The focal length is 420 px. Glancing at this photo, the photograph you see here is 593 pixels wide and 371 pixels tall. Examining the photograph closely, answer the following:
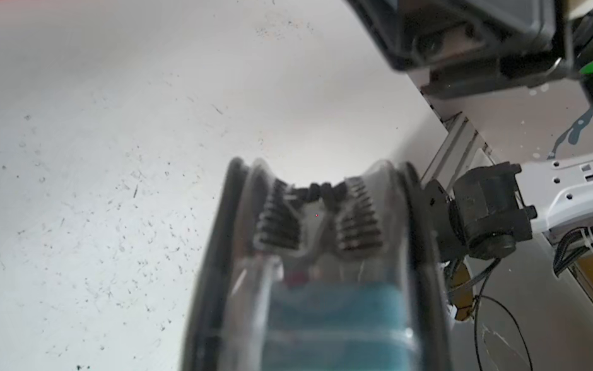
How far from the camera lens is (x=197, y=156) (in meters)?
0.417

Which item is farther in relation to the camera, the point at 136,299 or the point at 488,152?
the point at 488,152

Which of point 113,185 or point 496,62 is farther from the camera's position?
point 113,185

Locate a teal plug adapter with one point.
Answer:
(337, 336)

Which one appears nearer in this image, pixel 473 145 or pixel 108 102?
pixel 108 102

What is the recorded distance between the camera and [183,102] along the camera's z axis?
0.426 m

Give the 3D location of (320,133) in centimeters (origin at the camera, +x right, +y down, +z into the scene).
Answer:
(3.2, -6.4, 52.9)

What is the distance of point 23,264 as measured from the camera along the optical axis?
12.20 inches

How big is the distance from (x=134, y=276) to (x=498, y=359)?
473 mm

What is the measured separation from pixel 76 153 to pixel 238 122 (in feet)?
0.528

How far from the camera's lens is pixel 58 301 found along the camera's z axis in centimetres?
31.6

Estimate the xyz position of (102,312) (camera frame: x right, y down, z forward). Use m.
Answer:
(-0.137, 0.081, 0.329)

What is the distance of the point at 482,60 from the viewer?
0.164 meters

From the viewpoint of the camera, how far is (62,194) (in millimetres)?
337

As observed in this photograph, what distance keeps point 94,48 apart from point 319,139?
0.262 m

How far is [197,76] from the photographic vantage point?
1.468ft

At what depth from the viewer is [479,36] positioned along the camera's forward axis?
0.146 metres
